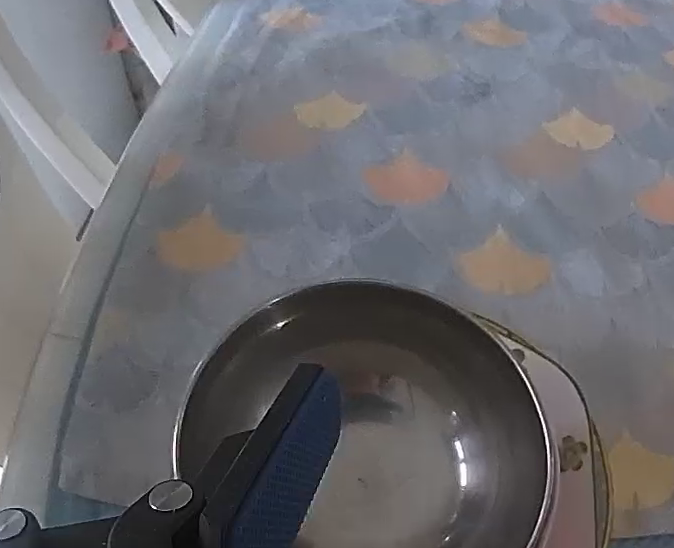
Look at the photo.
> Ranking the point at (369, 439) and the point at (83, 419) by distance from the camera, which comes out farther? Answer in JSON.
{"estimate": "point at (83, 419)"}
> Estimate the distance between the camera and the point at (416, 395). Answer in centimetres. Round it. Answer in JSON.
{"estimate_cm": 21}
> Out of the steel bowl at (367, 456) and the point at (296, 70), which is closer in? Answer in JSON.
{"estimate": "steel bowl at (367, 456)"}
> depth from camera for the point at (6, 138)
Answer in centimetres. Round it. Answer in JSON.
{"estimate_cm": 44}
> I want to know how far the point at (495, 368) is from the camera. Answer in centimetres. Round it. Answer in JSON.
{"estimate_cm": 19}
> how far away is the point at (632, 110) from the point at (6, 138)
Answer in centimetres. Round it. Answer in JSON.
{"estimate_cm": 51}
